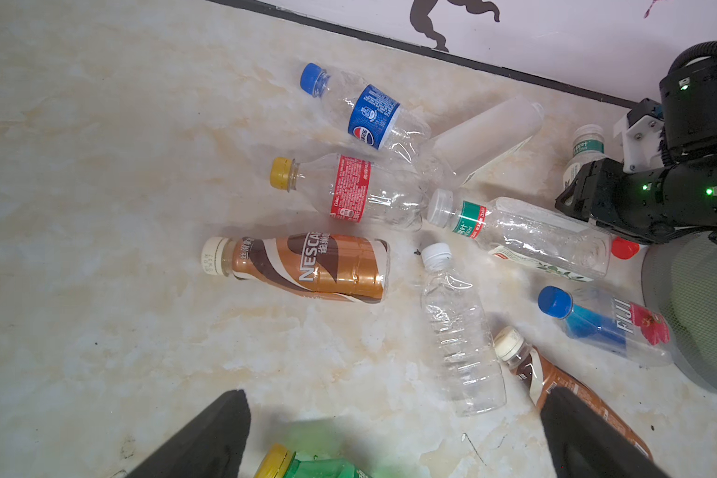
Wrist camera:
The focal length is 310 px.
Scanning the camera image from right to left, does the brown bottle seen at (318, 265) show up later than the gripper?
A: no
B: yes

B

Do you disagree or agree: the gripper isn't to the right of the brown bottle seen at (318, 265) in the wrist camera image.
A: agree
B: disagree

B

